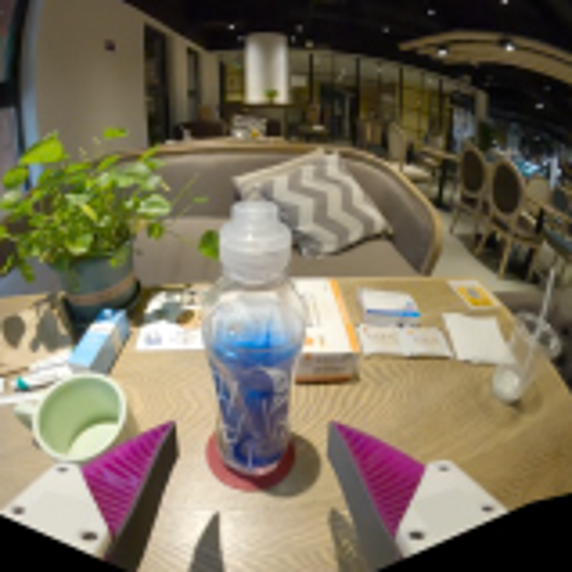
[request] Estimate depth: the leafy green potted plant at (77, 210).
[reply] ~32.7 centimeters
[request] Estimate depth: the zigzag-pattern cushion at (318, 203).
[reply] ~117.7 centimeters
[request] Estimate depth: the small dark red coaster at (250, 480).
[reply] ~25.8 centimeters
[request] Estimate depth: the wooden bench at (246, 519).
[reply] ~22.2 centimeters
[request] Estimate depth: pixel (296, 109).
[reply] ~510.5 centimeters
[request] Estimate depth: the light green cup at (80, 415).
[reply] ~25.9 centimeters
